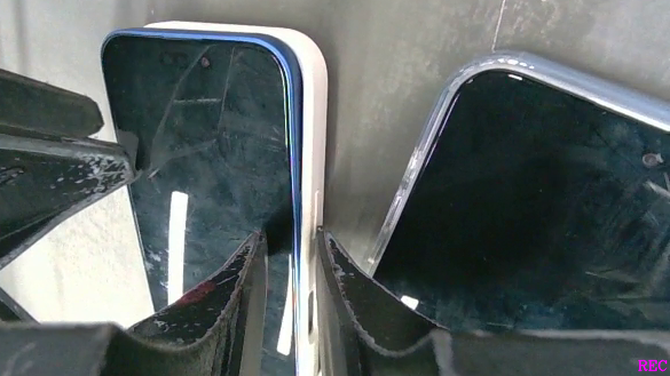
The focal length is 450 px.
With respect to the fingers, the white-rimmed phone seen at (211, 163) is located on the left.
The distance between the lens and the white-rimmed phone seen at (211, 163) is 14.7 cm.
